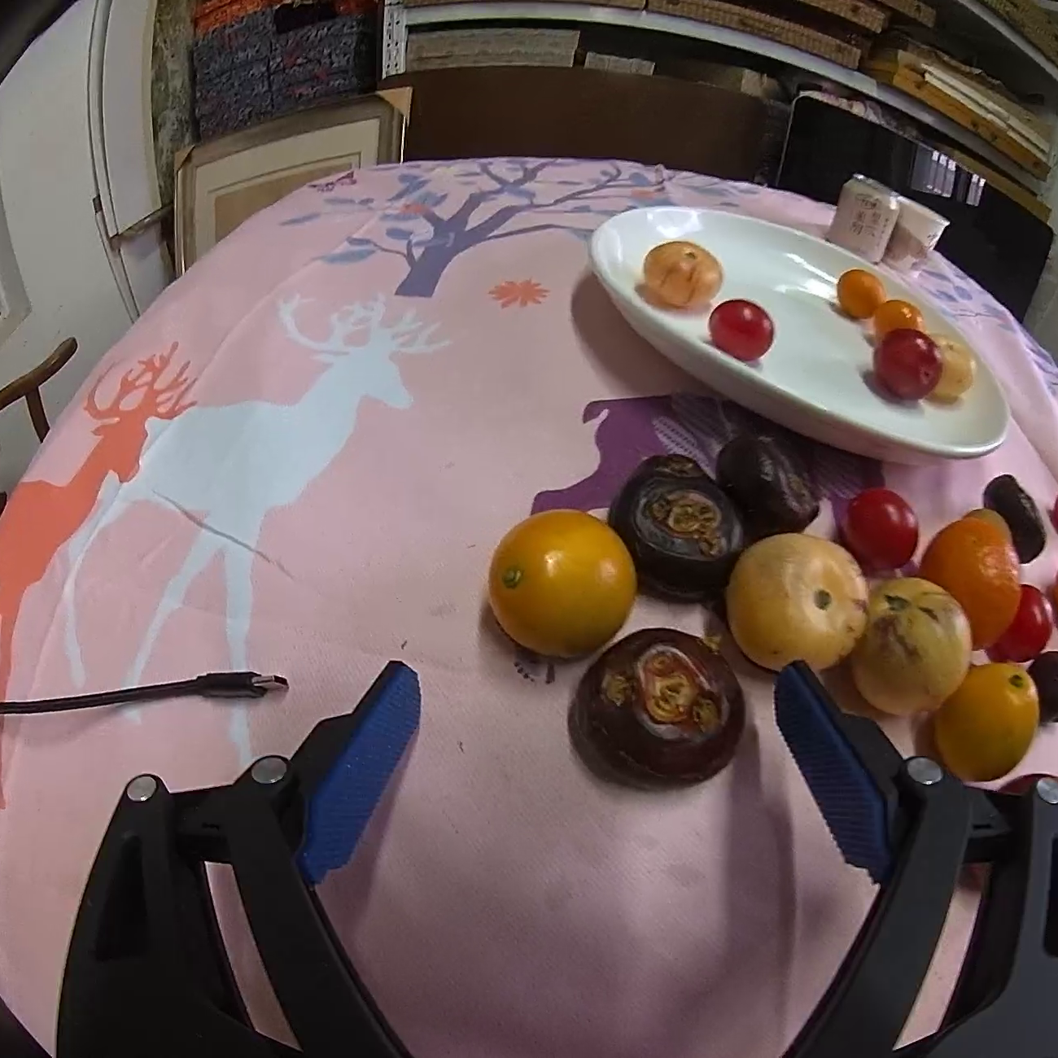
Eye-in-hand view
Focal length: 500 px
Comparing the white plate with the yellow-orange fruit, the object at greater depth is the white plate.
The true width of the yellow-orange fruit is 0.04 m.
